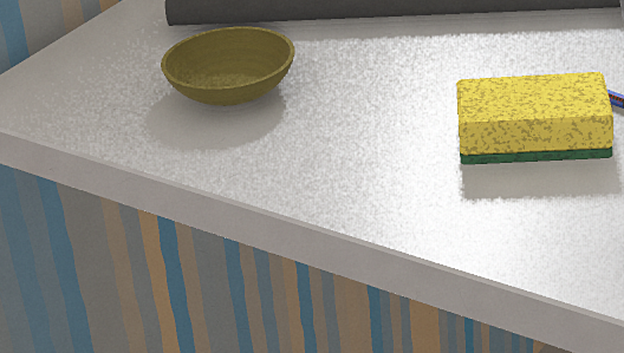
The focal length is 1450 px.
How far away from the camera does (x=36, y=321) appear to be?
110.6 centimetres

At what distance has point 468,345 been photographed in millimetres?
1788

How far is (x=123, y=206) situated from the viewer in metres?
1.16

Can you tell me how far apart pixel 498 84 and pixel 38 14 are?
1.161 feet

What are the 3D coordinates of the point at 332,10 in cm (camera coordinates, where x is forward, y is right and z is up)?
(100.5, 1.4, 11.5)

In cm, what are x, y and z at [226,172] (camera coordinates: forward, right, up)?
(85.7, -5.1, 0.2)

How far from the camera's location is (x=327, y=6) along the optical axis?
1.00 meters

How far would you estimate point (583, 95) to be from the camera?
842 millimetres

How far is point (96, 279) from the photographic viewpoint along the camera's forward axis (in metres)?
1.16

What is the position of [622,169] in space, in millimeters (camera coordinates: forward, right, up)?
(822, 174, 4)

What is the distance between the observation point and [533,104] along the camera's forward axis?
83.8cm

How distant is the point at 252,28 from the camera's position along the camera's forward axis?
3.160 ft

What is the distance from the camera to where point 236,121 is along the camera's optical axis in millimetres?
910
